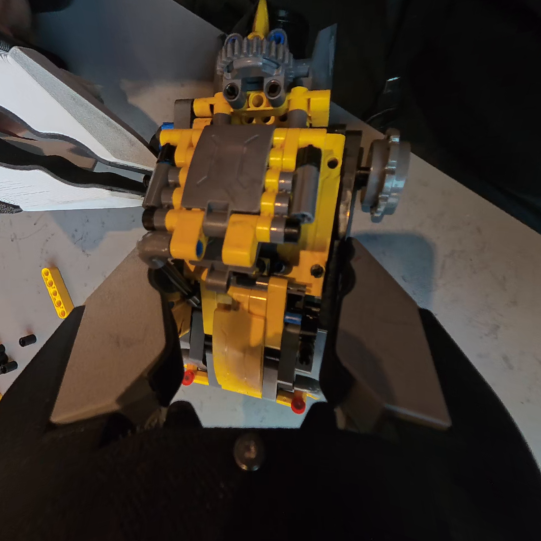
The camera sees the surface at column 383, row 119 at a depth of 15.9 cm.
From the viewpoint of this photo, the surface at column 501, row 167 is 15.4 cm away.
The straight-line distance between the surface at column 340, row 424 and the surface at column 51, row 54 is 27.7 cm.
